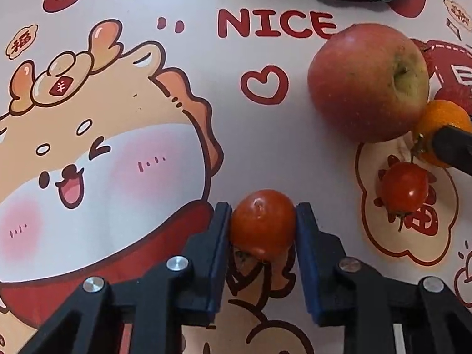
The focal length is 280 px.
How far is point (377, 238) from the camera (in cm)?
13.3
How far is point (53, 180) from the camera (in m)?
0.123
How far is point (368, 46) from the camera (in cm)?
11.3
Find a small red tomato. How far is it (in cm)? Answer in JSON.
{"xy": [263, 225], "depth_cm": 10.6}
